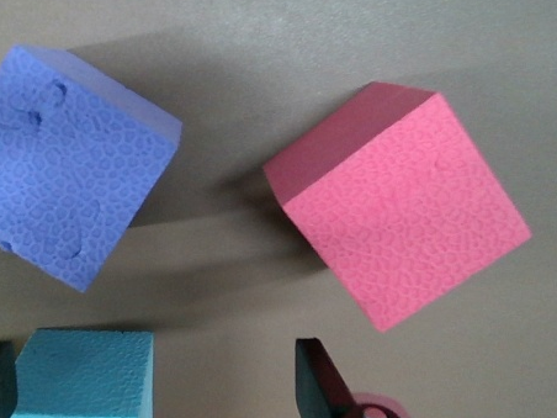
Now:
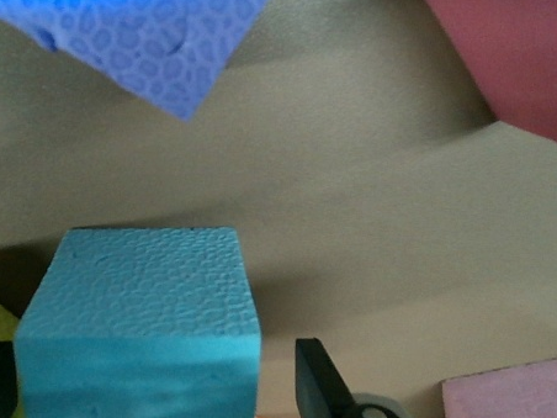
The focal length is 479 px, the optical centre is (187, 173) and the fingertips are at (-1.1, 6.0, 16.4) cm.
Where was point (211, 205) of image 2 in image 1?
[135, 315]
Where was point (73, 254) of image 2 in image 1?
[34, 350]
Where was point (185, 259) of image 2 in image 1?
[109, 358]
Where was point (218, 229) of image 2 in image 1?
[140, 333]
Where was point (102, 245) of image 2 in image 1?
[55, 344]
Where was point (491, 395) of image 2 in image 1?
out of view
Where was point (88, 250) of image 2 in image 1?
[44, 348]
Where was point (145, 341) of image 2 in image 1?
out of view
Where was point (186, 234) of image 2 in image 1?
[116, 337]
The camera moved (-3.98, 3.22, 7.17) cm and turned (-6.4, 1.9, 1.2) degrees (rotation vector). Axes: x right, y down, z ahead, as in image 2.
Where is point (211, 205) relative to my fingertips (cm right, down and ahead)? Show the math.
Match in image 1: (135, 315)
Lens distortion: small
Without the rotation = (135, 315) rotated by (6.4, -1.9, -1.2) degrees = (123, 260)
Disparity in x = 123 - 211 = -88 px
Pixels from centre = 123 - 187 = -64 px
Depth = (focal length * move right - pixels from centre * move ahead) / disparity = (479 * (-3.98) - (-64) * 7.17) / (-88) = (-1906.42 - (-458.88)) / (-88) = -1447.54 / (-88) = 16.4 cm
Right of the camera = (x - centre x) * depth / focal length = (211 - 187) * 16.4 / 479 = 0.8 cm
Down from the camera = (y - centre y) * depth / focal length = (205 - 173) * 16.4 / 479 = 1.1 cm
Offset = (right, down, depth) - fingertips = (0.8, 1.1, 16.4) - (-1.1, 6.0, 16.4) = (1.9, -4.9, 0.0) cm
Between the fingers? no
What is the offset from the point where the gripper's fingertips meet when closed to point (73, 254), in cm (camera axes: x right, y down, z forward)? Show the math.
Match in image 1: (34, 350)
Lens distortion: small
Without the rotation = (34, 350) rotated by (6.4, -1.9, -1.2) degrees = (25, 296)
Disparity in x = 25 - 73 = -48 px
Pixels from centre = 25 - 187 = -162 px
Depth = (focal length * move right - pixels from centre * move ahead) / disparity = (479 * (-3.98) - (-162) * 7.17) / (-48) = (-1906.42 - (-1161.54)) / (-48) = -744.88 / (-48) = 15.5 cm
Right of the camera = (x - centre x) * depth / focal length = (73 - 187) * 15.5 / 479 = -3.7 cm
Down from the camera = (y - centre y) * depth / focal length = (254 - 173) * 15.5 / 479 = 2.6 cm
Offset = (right, down, depth) - fingertips = (-3.7, 2.6, 15.5) - (-1.1, 6.0, 16.4) = (-2.6, -3.4, -0.9) cm
Between the fingers? no
